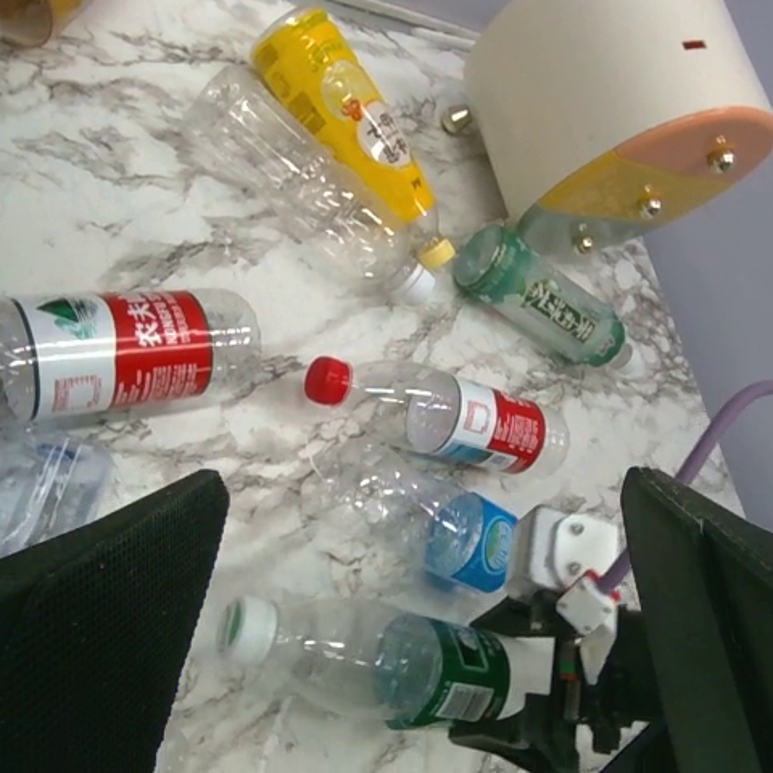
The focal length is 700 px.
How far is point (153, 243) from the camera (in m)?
0.453
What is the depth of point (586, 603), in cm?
30.6
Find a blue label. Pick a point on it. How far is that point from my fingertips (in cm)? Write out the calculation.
Where the fingertips would meet: pixel (421, 482), depth ≈ 14.9 cm
Blue label: pixel (480, 572), depth ≈ 48.8 cm
Forward = object depth - fingertip depth = 48.8 - 14.9 = 33.9 cm
Right of the fingertips ≈ 2.5 cm
Down from the fingertips ≈ 10.5 cm
Distance = sqrt(forward^2 + right^2 + down^2) = sqrt(33.9^2 + 2.5^2 + 10.5^2) = 35.6 cm
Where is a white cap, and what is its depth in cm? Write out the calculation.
Position in the image: (247, 632)
Opposite edges: (237, 662), (259, 597)
Apparent size = sqrt((259 - 237)^2 + (662 - 597)^2) = 69 px
Actual size ≈ 3.6 cm
Distance from the camera = focal length * actual size / apparent size = 700 * 3.6 / 69 = 36.5 cm
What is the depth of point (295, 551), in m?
0.454
